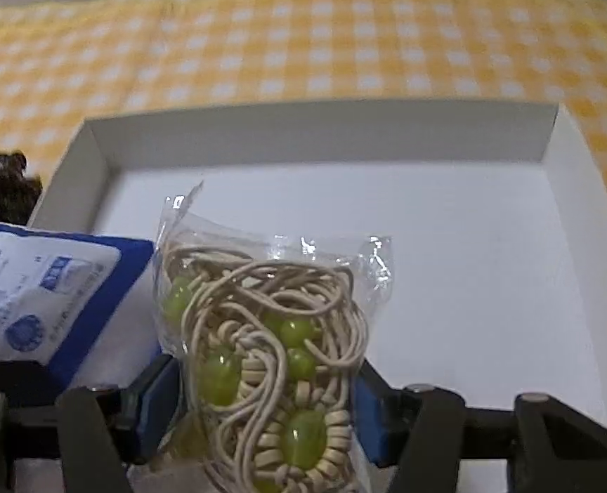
How far do you reckon the surface at (492, 45) is from the surface at (281, 331)?
A: 389 mm B: 854 mm
Answer: A: 389 mm
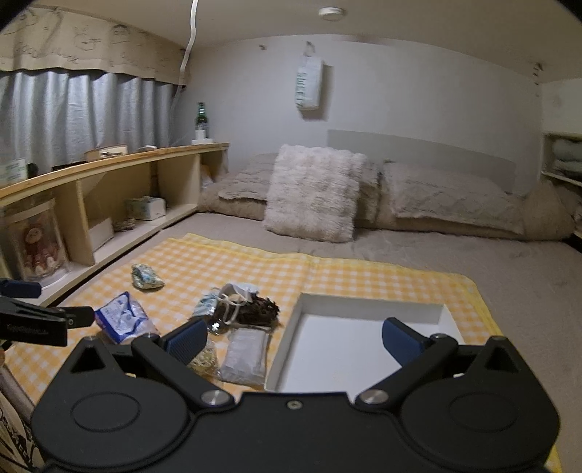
How far do you reckon the surface at (359, 362) is from the surface at (133, 229)?
A: 909 mm B: 421 mm
Answer: A: 909 mm
